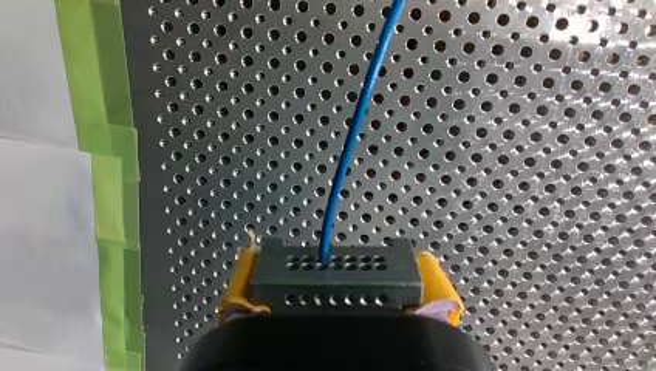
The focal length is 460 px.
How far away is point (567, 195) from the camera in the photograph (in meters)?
0.37

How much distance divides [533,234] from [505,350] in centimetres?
12.2

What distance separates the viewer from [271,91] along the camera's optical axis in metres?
0.36

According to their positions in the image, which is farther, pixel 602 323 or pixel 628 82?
pixel 602 323

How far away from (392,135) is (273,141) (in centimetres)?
9.6

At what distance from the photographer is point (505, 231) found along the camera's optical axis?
385mm

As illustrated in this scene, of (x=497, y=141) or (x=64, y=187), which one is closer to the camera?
(x=497, y=141)

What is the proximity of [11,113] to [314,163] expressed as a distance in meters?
0.25

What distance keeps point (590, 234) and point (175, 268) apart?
0.36 metres

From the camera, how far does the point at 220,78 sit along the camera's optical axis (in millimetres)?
357

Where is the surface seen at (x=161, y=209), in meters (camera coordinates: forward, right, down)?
(0.406, -0.146, 0.010)

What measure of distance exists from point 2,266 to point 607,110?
1.806ft

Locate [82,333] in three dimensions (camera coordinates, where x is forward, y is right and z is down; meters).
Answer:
(0.473, -0.250, 0.136)

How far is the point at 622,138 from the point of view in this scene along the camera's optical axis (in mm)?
348

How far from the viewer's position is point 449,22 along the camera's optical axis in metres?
0.33

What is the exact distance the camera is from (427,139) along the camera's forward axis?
1.184ft

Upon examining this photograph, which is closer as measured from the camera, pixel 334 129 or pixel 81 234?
pixel 334 129

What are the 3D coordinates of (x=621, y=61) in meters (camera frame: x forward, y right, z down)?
(0.327, 0.204, -0.096)

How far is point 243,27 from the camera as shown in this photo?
13.43 inches

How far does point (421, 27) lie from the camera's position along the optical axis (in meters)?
0.33

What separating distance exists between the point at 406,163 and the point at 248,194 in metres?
0.13
